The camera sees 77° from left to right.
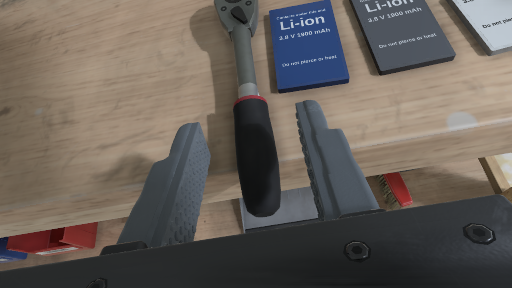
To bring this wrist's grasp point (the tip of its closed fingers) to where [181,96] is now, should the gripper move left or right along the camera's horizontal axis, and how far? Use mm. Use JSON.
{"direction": "left", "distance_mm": 48}

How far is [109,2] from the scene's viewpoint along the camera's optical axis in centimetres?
28.1

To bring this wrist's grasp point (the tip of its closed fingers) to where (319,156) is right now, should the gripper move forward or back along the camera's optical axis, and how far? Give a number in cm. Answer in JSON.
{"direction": "back", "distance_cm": 4.6}

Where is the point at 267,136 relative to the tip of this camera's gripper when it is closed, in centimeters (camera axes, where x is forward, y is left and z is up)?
(1.8, -0.8, -0.3)

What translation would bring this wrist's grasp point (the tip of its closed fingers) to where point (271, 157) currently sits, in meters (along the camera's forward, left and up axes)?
(0.013, -0.010, -0.013)

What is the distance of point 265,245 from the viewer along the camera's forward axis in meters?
0.063

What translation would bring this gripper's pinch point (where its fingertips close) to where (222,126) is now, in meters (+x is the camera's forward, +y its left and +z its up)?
(0.048, 0.018, 0.004)

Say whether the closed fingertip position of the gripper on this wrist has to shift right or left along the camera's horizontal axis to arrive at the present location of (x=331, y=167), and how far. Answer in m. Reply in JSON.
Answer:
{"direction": "right", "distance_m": 0.026}

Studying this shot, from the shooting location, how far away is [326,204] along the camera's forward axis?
0.087 meters

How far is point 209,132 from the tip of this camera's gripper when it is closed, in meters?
0.054

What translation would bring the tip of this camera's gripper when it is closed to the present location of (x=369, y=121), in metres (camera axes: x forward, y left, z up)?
(0.032, -0.067, 0.006)

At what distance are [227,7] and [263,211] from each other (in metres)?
0.141

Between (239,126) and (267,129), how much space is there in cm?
1.5

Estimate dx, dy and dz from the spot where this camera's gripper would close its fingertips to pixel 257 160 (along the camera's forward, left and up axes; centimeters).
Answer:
(0.9, -0.3, -1.5)

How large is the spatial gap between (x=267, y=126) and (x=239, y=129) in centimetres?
1.5

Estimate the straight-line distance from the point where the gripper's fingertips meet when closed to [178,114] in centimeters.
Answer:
7.7

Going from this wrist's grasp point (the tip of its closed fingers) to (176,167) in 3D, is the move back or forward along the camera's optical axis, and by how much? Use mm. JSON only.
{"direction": "back", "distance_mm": 33}

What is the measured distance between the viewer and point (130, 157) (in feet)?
0.662

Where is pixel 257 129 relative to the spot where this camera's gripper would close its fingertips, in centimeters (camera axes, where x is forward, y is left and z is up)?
(1.7, -0.3, 0.1)

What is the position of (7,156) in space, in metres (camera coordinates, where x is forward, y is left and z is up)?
(0.220, 0.170, -0.009)
